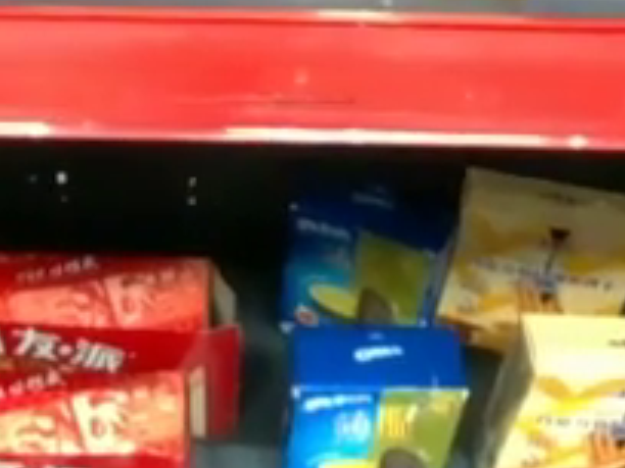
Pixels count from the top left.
how about point (148,393), is it farther than 290 millimetres from the camera
(yes/no)
yes
From the camera's viewpoint, is point (602,224) closer in than point (16,7)? (yes/no)
no
Find the depth of point (154,405).
Roughly 520 millimetres from the viewpoint.
Camera-to-point (363,123) range?
It's about 294 millimetres away.
Depth to point (402,454), please.
560 millimetres, roughly.
How far back from the lens is point (350,246)?
Maybe 603 millimetres.
